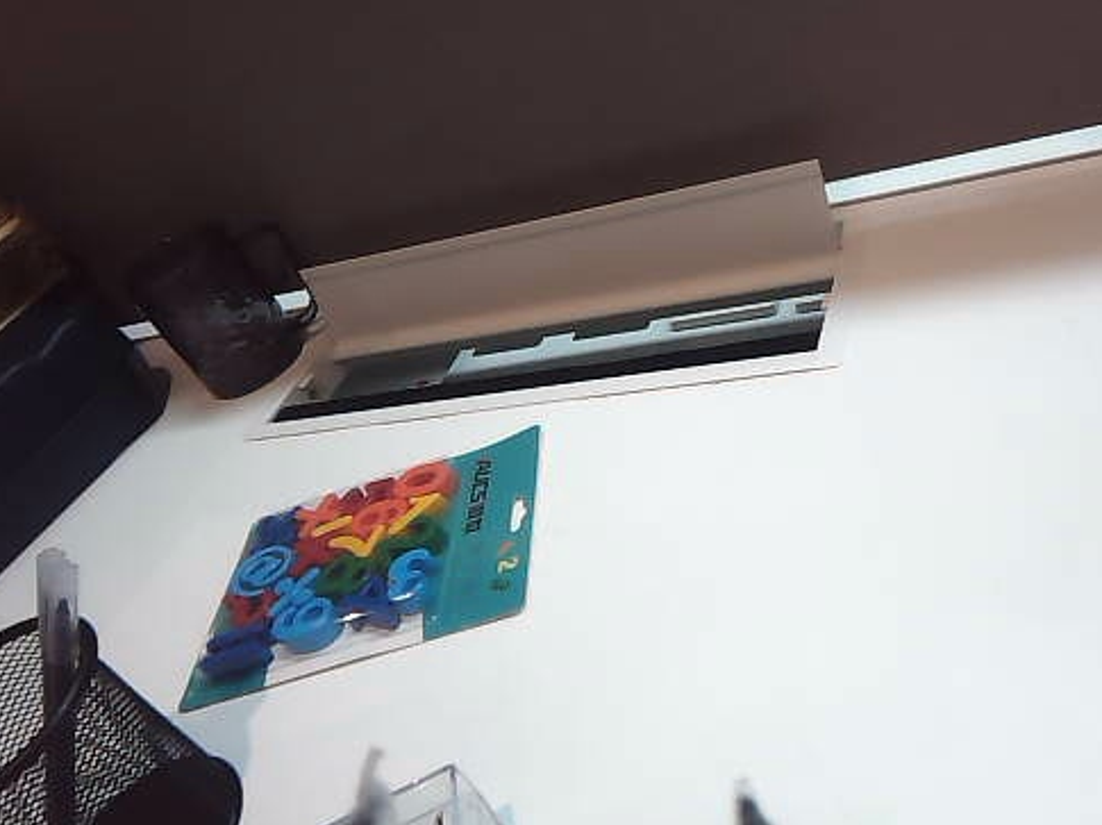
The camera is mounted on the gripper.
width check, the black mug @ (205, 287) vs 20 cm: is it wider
No

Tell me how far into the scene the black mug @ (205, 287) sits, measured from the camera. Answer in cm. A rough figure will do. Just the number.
68

